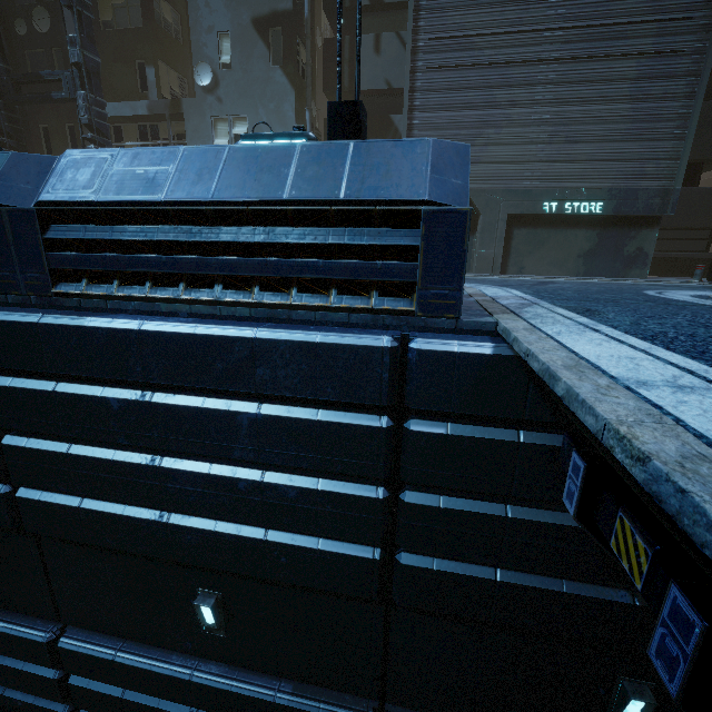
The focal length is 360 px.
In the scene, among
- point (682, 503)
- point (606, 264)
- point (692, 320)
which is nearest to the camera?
point (682, 503)

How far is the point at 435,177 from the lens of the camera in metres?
3.97

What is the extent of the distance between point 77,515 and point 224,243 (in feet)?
15.5

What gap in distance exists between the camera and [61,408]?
4.91 metres

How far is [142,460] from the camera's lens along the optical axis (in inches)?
194

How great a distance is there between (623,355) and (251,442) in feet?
12.8

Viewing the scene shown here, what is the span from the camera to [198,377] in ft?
14.3

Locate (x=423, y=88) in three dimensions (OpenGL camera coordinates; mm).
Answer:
(2371, 9424, -12539)

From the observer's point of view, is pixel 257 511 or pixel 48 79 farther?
pixel 48 79

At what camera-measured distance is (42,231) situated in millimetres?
4762

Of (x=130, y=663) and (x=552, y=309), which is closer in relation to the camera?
(x=552, y=309)

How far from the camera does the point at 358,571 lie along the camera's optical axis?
15.4 feet

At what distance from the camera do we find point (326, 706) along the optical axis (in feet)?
18.4

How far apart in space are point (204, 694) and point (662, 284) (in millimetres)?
15275

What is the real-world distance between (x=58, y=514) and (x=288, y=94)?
642 inches

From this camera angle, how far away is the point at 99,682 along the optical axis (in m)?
6.65

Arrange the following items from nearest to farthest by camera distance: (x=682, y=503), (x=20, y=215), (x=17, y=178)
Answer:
(x=682, y=503) → (x=20, y=215) → (x=17, y=178)

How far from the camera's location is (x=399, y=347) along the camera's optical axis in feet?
13.5

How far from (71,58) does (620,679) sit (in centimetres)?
2338

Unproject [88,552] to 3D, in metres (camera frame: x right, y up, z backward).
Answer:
(-4.45, -3.27, -5.93)

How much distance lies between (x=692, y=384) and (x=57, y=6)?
83.4ft

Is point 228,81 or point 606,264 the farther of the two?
point 228,81

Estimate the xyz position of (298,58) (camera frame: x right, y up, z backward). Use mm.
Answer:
(-2437, 12657, -15141)
